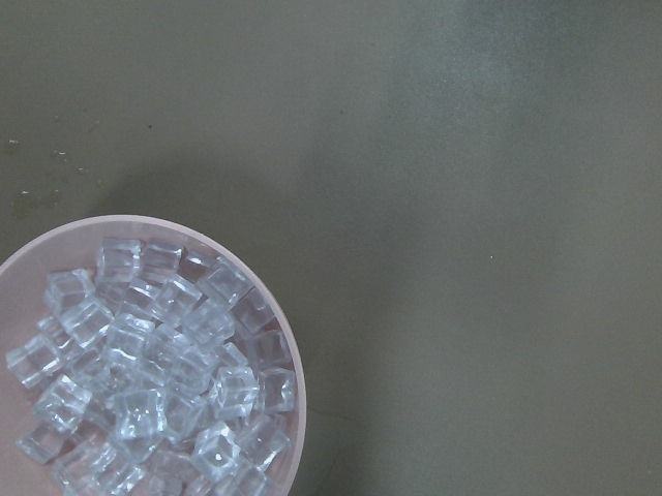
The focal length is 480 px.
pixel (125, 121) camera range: 36 cm
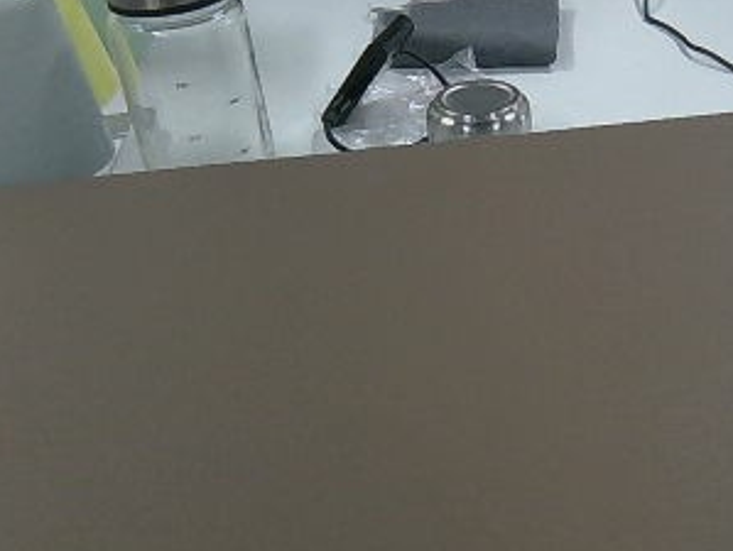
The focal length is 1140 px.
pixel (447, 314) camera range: 36 cm
